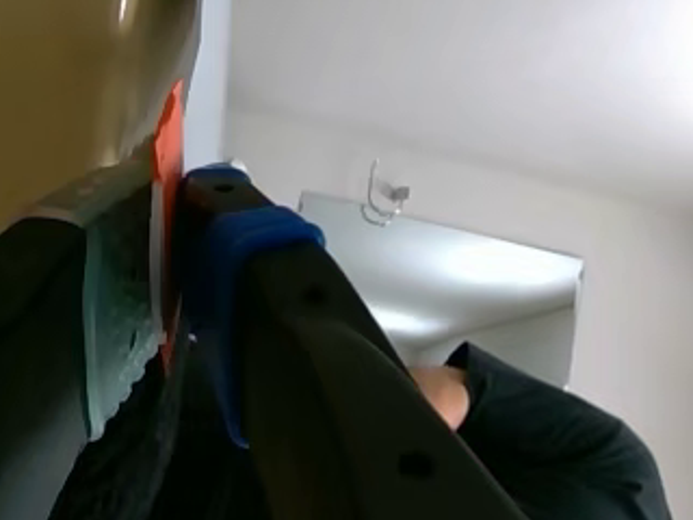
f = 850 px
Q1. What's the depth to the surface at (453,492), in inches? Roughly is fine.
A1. around 3 inches

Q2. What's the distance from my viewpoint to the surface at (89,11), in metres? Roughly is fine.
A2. around 0.11 metres

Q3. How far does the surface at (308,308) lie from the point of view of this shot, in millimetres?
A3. around 91 millimetres

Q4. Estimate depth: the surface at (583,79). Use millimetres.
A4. around 1968 millimetres

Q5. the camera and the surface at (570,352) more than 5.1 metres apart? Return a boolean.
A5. false

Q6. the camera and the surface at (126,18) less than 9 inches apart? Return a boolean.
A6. true

